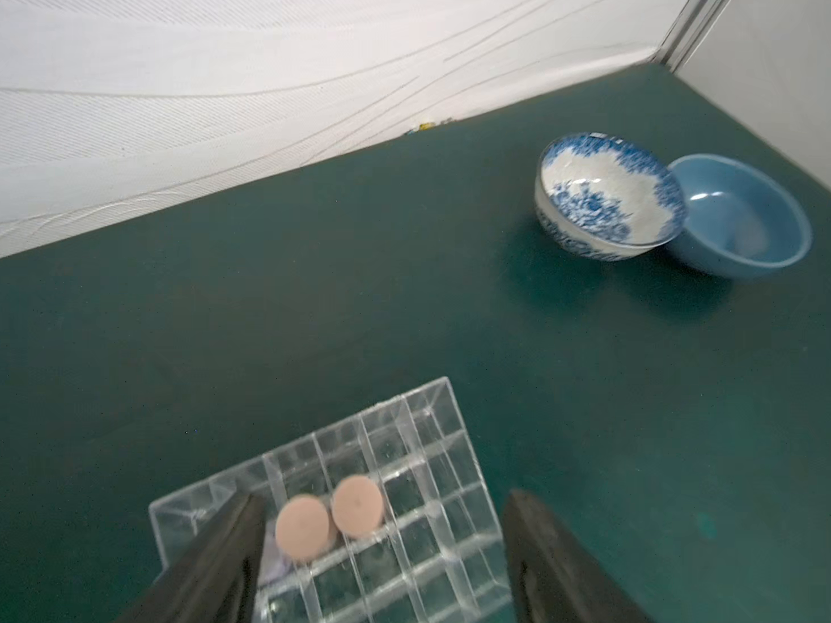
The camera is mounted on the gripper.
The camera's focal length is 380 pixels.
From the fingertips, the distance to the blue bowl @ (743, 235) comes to 0.401 m.
